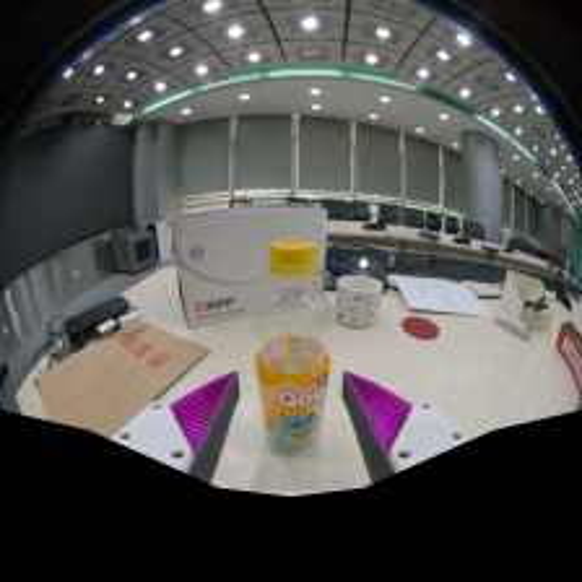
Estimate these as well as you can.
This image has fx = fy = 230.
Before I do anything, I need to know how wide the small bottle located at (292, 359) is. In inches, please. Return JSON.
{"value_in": 1.7}
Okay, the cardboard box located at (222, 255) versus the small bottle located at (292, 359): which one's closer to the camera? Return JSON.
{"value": "small bottle"}
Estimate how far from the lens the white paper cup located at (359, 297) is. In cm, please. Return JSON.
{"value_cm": 40.9}
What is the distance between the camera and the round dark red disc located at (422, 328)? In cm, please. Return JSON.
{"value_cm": 42.1}
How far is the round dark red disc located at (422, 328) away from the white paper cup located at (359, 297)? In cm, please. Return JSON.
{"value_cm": 16.6}
